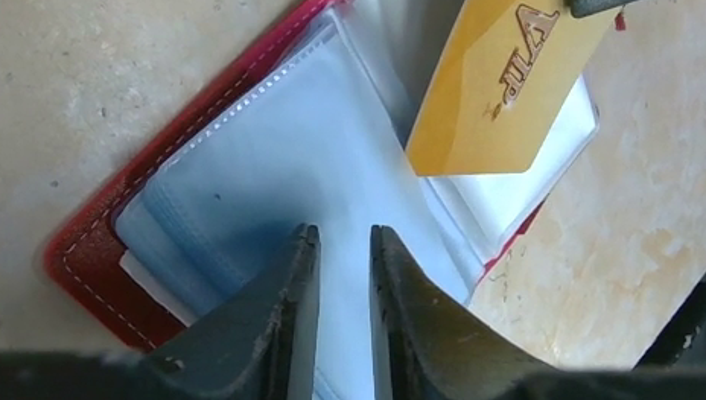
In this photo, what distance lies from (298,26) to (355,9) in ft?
0.061

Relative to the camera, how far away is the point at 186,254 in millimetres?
139

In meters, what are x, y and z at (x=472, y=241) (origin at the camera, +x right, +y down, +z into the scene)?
(0.036, 0.012, 0.202)

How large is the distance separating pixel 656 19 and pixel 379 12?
0.531ft

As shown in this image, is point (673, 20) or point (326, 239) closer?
point (326, 239)

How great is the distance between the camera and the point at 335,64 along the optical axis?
0.521 feet

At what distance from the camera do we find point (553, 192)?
0.235 m

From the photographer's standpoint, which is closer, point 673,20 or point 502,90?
point 502,90

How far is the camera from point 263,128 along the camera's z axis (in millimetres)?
149

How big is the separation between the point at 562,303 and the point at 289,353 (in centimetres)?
18.5

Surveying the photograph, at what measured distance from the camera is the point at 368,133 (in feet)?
0.552

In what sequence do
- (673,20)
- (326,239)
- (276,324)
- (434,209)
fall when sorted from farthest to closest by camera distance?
(673,20) → (434,209) → (326,239) → (276,324)

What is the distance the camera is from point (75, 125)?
0.123 meters

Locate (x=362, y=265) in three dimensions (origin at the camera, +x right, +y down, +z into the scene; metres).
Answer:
(0.002, 0.017, 0.171)

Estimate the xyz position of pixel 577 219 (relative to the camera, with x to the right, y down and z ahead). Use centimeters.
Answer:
(8.4, 0.7, 24.8)

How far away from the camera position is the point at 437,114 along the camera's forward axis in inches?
6.59

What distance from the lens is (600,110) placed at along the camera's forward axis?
9.85 inches

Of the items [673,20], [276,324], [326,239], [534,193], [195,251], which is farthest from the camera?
[673,20]

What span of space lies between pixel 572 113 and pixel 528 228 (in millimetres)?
43

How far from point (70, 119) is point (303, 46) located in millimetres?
55

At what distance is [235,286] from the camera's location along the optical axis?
0.147 meters

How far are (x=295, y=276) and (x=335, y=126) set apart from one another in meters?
0.059
